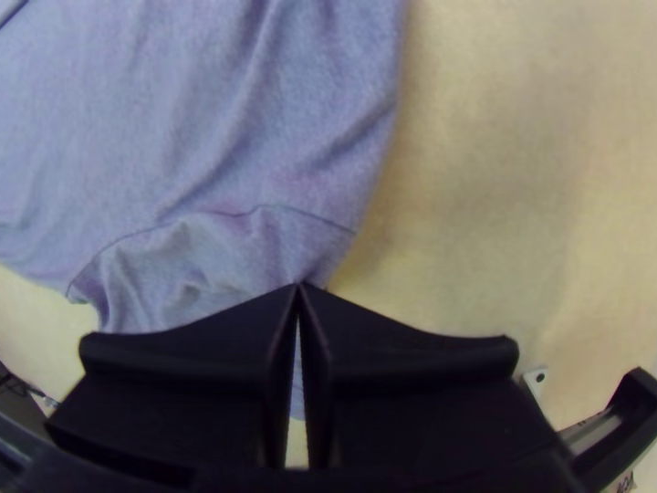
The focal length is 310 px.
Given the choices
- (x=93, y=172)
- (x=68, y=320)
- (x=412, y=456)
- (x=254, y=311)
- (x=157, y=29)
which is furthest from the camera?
(x=68, y=320)

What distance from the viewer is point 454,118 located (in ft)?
0.452

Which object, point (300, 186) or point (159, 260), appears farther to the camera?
point (159, 260)

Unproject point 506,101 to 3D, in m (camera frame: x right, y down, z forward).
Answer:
(0.096, -0.072, 0.132)

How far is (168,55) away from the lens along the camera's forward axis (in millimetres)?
134

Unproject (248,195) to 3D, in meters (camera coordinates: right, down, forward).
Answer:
(-0.040, -0.025, 0.153)

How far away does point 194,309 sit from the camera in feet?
0.582

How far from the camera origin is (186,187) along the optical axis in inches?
6.12

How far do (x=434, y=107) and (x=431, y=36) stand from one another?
0.037 meters

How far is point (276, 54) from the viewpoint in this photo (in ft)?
0.430

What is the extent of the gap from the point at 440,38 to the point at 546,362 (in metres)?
0.227

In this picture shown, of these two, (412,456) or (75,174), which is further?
(75,174)

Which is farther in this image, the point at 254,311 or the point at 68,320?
the point at 68,320

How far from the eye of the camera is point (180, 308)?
0.177m

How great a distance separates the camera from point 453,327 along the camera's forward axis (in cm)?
17.5

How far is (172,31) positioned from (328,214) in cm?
13.7

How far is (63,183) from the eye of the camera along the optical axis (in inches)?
6.46

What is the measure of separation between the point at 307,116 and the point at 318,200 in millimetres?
40

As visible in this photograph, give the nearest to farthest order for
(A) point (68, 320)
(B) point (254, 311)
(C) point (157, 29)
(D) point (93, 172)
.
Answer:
1. (B) point (254, 311)
2. (C) point (157, 29)
3. (D) point (93, 172)
4. (A) point (68, 320)

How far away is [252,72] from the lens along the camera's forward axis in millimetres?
132

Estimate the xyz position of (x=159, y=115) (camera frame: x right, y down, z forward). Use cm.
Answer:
(-9.5, -7.2, 14.6)

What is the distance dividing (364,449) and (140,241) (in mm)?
178

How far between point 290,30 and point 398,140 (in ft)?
0.252
